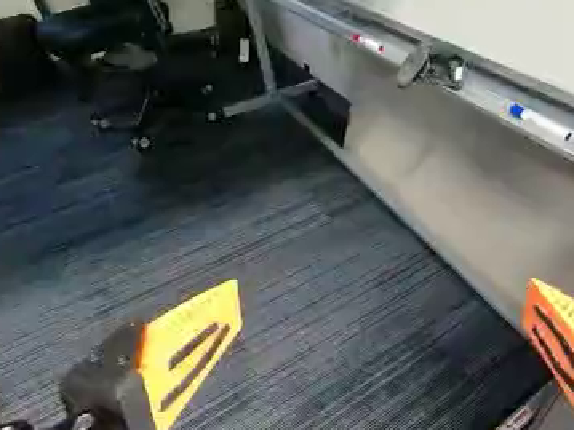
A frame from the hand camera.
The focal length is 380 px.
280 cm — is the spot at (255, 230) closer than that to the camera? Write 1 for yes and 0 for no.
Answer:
1
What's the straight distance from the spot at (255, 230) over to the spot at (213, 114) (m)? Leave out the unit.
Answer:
0.935
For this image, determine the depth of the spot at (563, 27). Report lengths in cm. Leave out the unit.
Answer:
49.1
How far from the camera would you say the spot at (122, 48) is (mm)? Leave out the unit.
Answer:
1962
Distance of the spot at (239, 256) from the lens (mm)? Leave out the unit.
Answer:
1429
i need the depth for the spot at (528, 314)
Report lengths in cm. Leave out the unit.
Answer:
16.4
